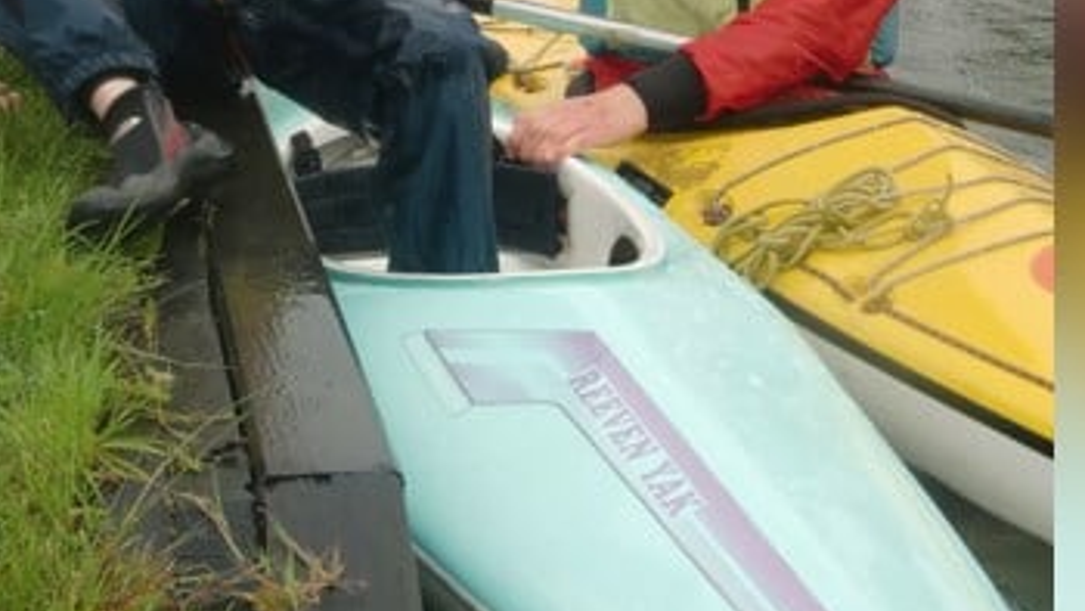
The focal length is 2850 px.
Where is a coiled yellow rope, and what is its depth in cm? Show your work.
Position in the image: (832, 224)
Edges: (717, 249), (953, 193)
Span in the image = sqrt((953 - 717)^2 + (249 - 193)^2) = 243 px
Physical span ≈ 33.9 cm
Depth = focal length * physical span / span in the image = 2850 * 33.9 / 243 = 397.6 cm
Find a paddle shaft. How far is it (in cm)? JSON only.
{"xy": [668, 41], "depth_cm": 433.4}
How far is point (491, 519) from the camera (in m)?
3.192
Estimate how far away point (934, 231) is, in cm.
388.9
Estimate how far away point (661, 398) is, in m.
3.312
